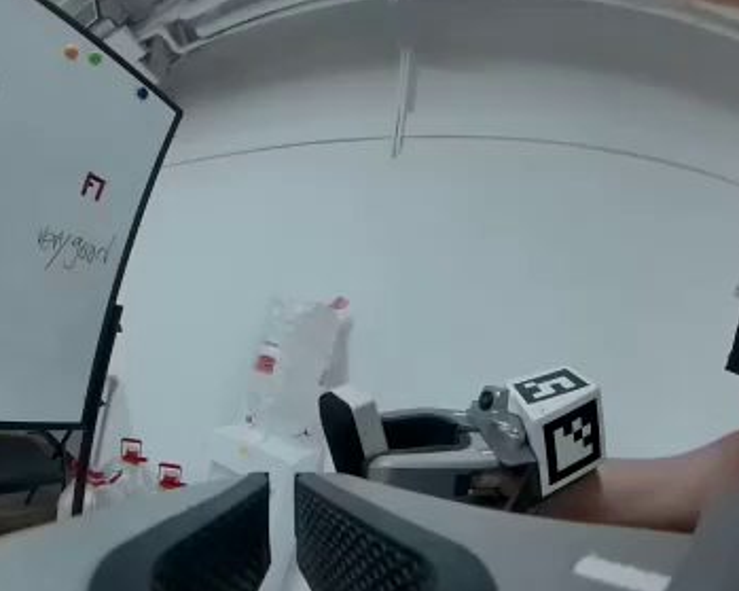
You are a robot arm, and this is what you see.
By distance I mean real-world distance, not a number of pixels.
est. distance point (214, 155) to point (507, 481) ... 80.6 inches
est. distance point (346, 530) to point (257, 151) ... 73.2 inches
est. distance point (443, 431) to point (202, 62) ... 120.9 inches
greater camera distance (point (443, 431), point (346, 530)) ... point (443, 431)
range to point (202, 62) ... 82.4 inches
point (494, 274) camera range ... 46.3 inches
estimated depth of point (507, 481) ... 8.8 inches
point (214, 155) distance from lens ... 66.9 inches
